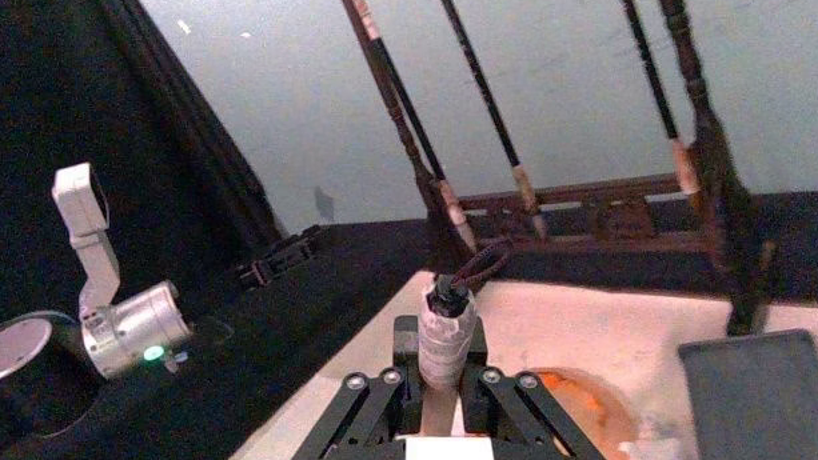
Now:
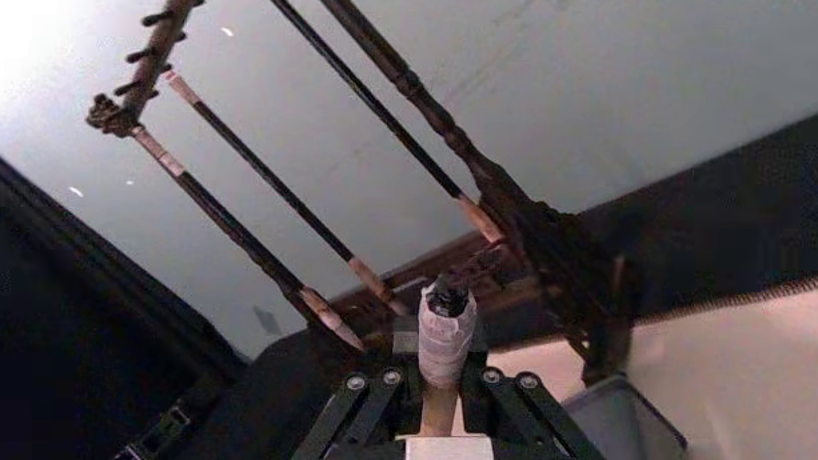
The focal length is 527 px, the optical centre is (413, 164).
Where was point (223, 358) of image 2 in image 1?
[267, 225]
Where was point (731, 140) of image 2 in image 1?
out of view
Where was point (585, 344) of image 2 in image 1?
[740, 302]
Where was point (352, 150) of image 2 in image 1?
[499, 71]
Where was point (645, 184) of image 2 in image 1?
[784, 191]
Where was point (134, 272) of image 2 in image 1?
[211, 121]
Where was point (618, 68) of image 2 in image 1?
out of view
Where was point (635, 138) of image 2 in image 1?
[800, 145]
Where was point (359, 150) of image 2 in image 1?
[506, 73]
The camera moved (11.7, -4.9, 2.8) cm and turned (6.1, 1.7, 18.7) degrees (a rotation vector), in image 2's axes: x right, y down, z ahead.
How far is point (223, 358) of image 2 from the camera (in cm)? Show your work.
Match in image 1: (267, 225)
Lens distortion: small
With the camera's turn undone = (267, 225) rotated by (-6.1, -1.7, -18.7) degrees = (284, 331)
Shift in x = 284 - 223 = 61 px
Pixels from centre = 284 - 413 = -129 px
Depth = (focal length * move right - pixels from centre * move ahead) / shift = (527 * 11.7 - (-129) * 2.8) / 61 = (6165.9 - (-361.2)) / 61 = 6527.1 / 61 = 107.0 cm
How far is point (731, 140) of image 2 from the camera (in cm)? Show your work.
Match in image 1: out of view, so can't triangulate
Depth ~ 39.1 cm
